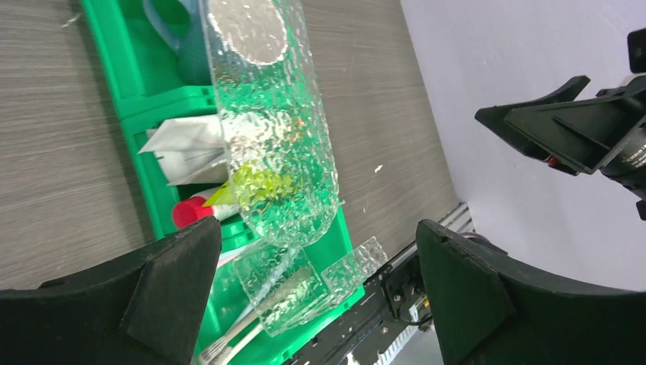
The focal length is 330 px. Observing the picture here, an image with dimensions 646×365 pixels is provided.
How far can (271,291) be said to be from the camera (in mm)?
345

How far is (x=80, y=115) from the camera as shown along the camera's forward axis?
0.916 feet

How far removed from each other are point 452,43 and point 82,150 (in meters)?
0.730

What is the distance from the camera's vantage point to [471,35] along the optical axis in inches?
27.62

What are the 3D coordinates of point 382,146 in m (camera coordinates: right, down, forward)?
(0.107, -0.069, 0.597)

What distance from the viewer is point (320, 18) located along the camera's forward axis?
535mm

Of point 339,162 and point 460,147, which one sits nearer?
point 339,162

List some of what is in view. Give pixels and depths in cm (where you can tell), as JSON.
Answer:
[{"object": "clear rectangular tray", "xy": [305, 282]}, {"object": "red cap", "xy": [189, 212], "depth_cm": 26.4}]

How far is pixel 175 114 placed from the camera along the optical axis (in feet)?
0.878

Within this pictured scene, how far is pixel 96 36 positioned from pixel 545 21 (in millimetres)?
728

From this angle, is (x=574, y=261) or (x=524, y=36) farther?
(x=574, y=261)

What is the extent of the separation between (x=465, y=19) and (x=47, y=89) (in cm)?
74.2

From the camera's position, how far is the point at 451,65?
74.5 cm

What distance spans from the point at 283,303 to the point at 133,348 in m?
0.276

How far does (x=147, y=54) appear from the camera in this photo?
1.070ft

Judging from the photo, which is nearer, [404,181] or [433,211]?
[404,181]

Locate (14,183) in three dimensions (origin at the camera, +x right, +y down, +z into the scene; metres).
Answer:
(-0.230, -0.001, 0.243)

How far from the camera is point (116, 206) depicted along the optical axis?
0.288 metres
